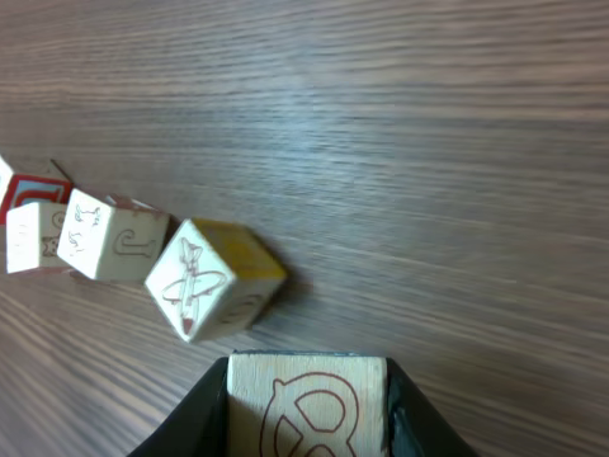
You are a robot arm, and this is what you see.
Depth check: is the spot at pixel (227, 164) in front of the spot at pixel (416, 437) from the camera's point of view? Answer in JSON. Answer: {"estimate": false}
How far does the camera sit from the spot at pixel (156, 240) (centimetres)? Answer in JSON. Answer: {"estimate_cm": 17.9}
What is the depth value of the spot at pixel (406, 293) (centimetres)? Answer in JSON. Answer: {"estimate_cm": 12.7}
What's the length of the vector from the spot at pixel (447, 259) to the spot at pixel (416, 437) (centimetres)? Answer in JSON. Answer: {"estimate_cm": 6.9}
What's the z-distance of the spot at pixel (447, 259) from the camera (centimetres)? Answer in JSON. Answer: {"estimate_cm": 12.2}
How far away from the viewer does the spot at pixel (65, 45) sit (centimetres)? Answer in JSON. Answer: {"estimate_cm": 23.9}
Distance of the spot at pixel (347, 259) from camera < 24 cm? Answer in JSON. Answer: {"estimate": true}
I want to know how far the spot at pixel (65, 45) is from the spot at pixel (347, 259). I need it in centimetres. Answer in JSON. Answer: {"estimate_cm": 21.8}
